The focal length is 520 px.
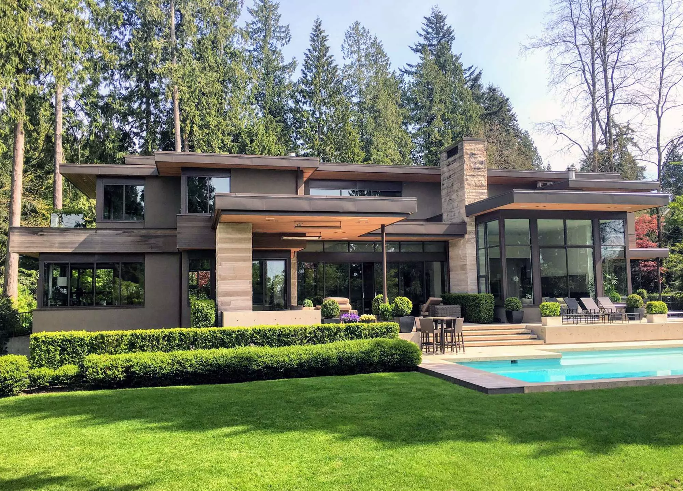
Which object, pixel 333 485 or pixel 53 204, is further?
pixel 53 204

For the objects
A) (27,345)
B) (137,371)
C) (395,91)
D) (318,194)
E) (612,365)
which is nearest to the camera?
(137,371)

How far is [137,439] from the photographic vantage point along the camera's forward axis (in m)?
6.07

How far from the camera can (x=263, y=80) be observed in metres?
38.4

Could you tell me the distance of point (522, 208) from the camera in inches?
718

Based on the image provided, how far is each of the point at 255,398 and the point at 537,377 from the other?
6441 mm

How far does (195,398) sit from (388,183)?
15.6 metres

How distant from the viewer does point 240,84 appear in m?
33.8

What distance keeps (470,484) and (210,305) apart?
10719 mm

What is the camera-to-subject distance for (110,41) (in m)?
30.1

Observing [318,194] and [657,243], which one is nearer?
[318,194]

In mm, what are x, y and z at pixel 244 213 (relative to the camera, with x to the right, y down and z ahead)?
(-2433, -801, 12898)

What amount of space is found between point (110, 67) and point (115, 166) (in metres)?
13.8

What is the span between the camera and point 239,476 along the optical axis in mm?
4918

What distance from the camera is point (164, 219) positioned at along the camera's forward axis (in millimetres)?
19016

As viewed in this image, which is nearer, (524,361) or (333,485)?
(333,485)

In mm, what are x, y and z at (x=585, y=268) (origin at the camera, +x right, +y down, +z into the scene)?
(8771, 824, 18609)

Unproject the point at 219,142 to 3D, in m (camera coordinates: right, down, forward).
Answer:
(-7.30, -6.15, 30.92)

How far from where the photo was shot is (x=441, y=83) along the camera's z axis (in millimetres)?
41188

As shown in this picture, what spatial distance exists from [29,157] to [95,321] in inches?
652

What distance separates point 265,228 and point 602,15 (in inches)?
990

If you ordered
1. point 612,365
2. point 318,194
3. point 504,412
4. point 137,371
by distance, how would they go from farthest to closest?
point 318,194, point 612,365, point 137,371, point 504,412

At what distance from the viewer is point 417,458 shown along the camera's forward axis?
529 centimetres
